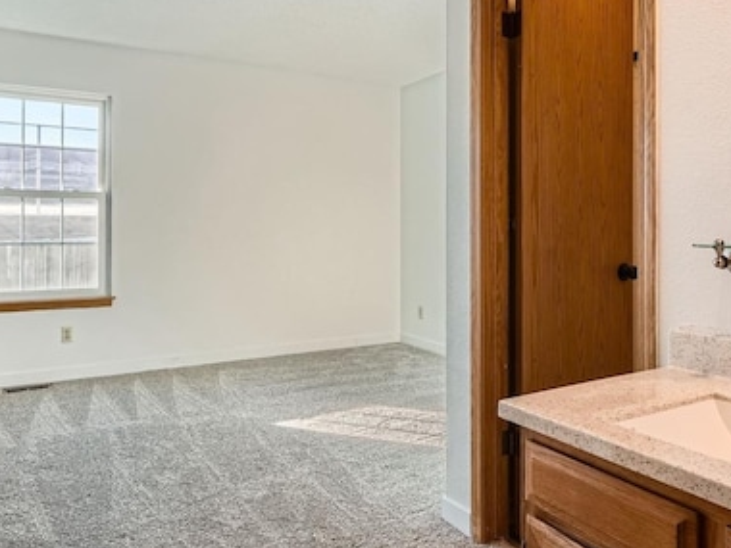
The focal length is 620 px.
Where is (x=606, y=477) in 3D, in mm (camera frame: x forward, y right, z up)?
(998, 387, -323)

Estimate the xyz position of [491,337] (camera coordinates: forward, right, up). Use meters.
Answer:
(2.17, 0.44, -0.22)

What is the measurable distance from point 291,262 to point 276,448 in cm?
244

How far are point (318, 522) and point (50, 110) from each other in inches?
142

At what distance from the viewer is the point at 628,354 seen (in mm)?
2397

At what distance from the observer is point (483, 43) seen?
6.87 feet

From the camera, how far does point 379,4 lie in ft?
11.9

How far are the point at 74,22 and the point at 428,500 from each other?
12.0 ft

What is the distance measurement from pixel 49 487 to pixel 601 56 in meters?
2.89

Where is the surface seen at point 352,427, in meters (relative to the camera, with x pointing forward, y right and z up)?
(3.54, -0.06, -0.85)

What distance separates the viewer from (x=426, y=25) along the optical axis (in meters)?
3.99

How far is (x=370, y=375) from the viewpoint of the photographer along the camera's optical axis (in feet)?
15.4

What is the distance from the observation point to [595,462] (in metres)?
1.02

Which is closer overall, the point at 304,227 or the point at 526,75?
the point at 526,75

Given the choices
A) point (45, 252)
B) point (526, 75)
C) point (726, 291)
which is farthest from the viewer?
point (45, 252)

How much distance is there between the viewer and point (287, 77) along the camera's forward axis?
17.3ft

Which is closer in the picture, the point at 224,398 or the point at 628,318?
the point at 628,318

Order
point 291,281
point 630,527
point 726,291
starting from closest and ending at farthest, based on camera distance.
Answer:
point 630,527 → point 726,291 → point 291,281

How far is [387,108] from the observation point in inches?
228

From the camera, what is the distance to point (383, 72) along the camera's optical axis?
5.25 m

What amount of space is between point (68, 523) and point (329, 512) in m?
0.99

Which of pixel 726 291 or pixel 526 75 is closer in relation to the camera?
pixel 726 291

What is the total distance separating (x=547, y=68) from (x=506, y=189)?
1.51ft
